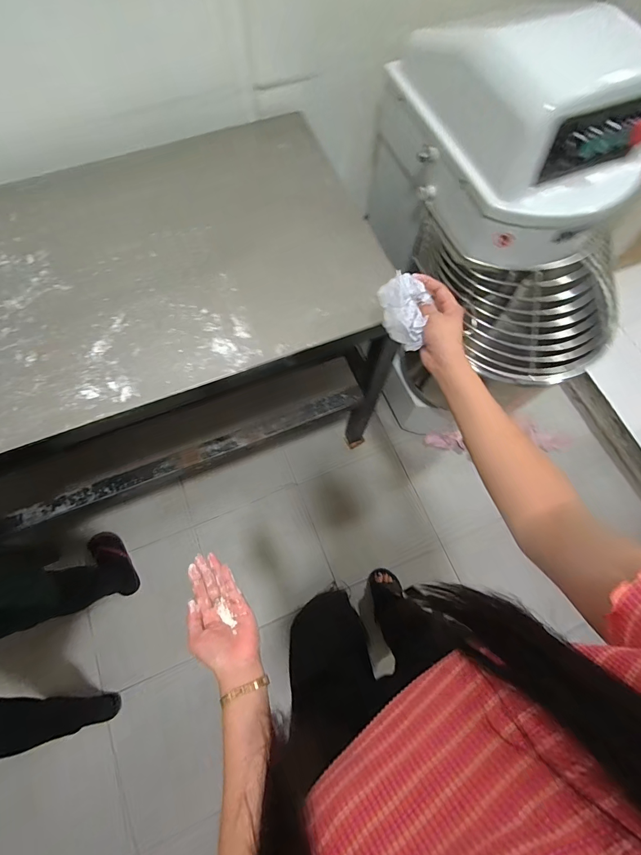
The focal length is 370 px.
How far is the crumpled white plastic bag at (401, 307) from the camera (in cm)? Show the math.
Edge pixels: (406, 272), (406, 351)
True size ~ 11.5 cm
Size in pixels = 351 - 272 = 79 px
Depth = focal length * true size / size in pixels = 370 * 11.5 / 79 = 53.9 cm
